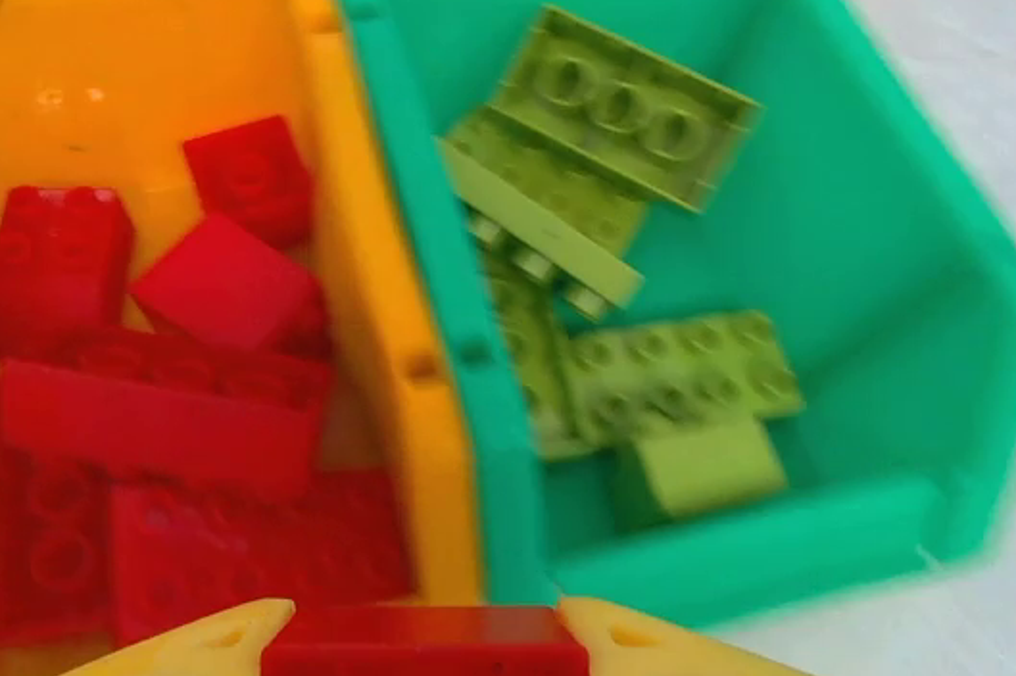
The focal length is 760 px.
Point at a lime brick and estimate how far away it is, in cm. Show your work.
Pixel: (636, 120)
Edge pixels: (517, 59), (725, 163)
Span in pixels = √((725 - 517)² + (163 - 59)²) = 233 px
Real span ≈ 6.3 cm
Depth = focal length × real span / span in pixels = 760 × 6.3 / 233 = 20.5 cm
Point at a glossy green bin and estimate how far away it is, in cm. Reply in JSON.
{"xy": [846, 229], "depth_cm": 18.4}
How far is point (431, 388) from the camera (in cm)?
13.3
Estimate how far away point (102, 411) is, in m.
0.153
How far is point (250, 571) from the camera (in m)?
0.156
